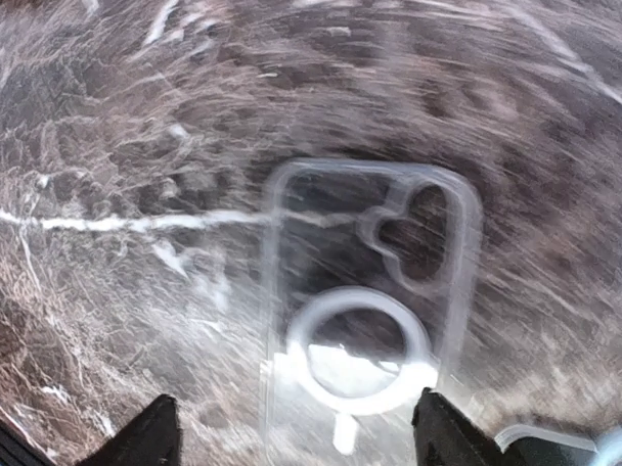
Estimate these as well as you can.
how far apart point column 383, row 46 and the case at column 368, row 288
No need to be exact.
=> ~98 mm.
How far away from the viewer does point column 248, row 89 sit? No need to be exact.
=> ~136 mm.
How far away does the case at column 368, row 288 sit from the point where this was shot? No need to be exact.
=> ~135 mm.
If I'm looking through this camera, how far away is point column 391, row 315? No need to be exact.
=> ~134 mm.
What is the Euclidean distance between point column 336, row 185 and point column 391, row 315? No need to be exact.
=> ~55 mm.
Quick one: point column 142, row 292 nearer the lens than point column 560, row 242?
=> Nope.
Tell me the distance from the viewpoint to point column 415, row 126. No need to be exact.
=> ~127 mm.
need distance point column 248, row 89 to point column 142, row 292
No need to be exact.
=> ~104 mm.
